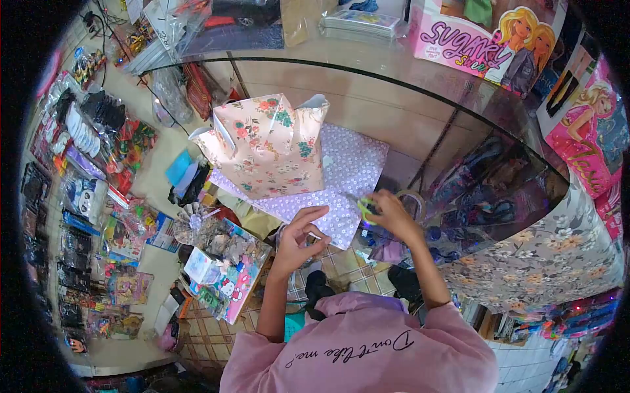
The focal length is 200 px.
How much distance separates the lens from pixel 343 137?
0.59 m

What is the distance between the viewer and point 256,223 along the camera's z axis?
1.04 metres

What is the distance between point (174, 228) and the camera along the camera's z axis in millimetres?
711

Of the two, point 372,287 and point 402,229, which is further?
point 372,287

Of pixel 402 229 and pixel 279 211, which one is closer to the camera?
pixel 402 229

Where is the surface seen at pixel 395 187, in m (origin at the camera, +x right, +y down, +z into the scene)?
(0.260, -0.028, 0.753)

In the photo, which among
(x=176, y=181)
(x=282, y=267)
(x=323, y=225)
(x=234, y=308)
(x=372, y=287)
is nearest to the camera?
(x=282, y=267)

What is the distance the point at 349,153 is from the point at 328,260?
104.3 centimetres

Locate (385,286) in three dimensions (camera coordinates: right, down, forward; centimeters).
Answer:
(42.1, 68.4, 134.7)

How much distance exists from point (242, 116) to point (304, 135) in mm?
116

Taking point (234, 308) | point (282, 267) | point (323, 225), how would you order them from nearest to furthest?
point (282, 267) < point (323, 225) < point (234, 308)

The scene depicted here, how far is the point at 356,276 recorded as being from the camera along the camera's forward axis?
137.5 cm

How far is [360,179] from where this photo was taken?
543mm

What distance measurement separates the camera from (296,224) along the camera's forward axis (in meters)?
0.34

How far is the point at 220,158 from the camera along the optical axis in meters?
0.34

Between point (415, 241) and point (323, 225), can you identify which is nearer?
point (415, 241)

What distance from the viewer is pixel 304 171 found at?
0.43 metres

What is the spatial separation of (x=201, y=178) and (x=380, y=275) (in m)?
1.40

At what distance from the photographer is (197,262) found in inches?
32.33

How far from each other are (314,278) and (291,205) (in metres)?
1.00

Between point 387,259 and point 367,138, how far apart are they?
1.724 ft

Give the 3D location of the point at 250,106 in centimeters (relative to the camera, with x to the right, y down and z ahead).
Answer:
(-12.7, -14.4, 28.8)

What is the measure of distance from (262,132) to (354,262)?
1.31 meters
